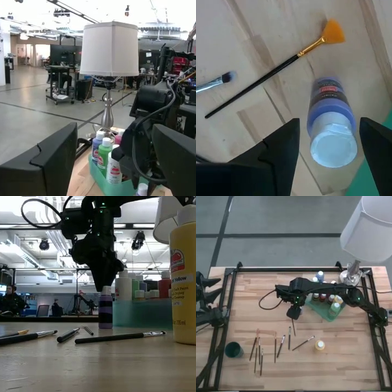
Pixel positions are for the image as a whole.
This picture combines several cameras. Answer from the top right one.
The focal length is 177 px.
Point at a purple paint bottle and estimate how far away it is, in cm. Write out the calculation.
Location: (331, 117)
Edge pixels: (306, 126), (354, 119)
Size in the image = √((354 − 306)² + (126 − 119)²) = 49 px
Actual size ≈ 3.1 cm
Distance = focal length × actual size / size in the image = 177 × 3.1 / 49 = 11.2 cm
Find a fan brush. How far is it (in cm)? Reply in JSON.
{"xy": [331, 31], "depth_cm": 16.7}
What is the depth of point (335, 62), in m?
0.18
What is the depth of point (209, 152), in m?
0.22
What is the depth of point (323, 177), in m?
0.23
